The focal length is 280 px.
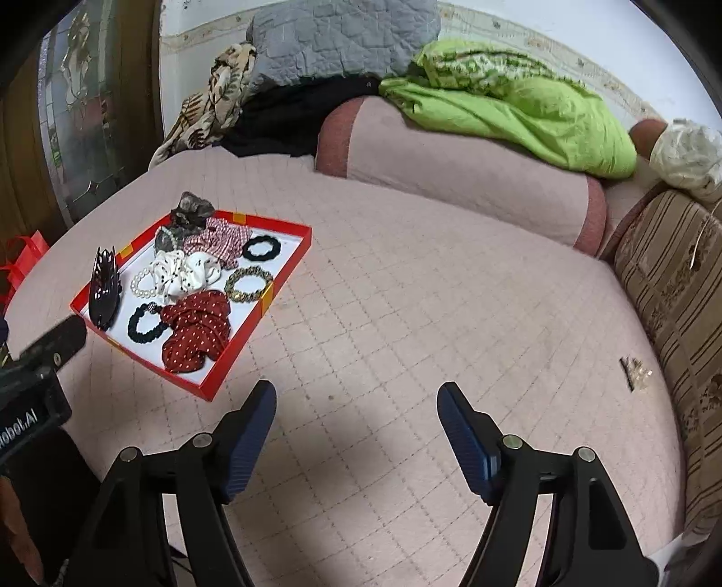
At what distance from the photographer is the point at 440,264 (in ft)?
1.301

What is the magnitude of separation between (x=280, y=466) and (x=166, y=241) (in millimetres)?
328

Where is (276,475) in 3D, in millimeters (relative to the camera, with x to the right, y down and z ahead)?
(-62, 127, 184)

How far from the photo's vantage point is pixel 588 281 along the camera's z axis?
1.432ft

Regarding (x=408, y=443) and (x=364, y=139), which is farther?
(x=364, y=139)

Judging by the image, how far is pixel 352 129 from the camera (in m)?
0.559

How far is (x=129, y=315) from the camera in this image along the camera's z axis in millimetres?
254

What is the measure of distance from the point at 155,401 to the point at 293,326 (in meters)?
0.166

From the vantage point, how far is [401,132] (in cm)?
53.8

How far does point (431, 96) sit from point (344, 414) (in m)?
0.654

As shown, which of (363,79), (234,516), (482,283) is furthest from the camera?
(363,79)

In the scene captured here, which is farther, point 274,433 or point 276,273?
point 276,273

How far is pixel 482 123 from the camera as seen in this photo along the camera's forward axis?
0.468m

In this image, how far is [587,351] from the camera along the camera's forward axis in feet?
1.010

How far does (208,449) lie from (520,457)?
3.62 inches

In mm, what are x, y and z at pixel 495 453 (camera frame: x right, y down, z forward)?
(40, 41, 66)

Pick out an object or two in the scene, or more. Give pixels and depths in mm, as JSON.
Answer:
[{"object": "bed", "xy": [406, 316], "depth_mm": 321}]

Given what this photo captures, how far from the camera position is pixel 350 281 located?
34.9 centimetres
